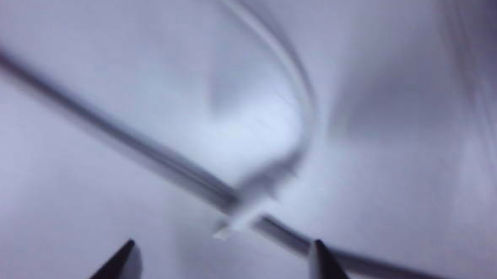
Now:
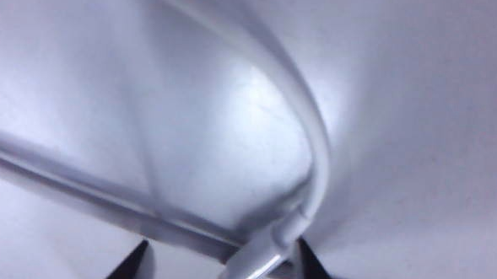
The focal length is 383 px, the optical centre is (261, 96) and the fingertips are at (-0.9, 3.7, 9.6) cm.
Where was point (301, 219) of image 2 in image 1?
[293, 177]
